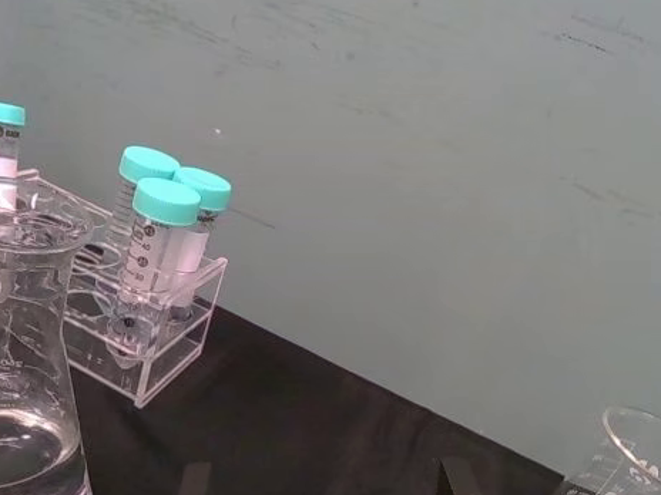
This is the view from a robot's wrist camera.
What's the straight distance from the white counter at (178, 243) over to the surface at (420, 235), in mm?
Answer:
No white counter visible
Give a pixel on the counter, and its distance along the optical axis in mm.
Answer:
(301, 420), 356 mm
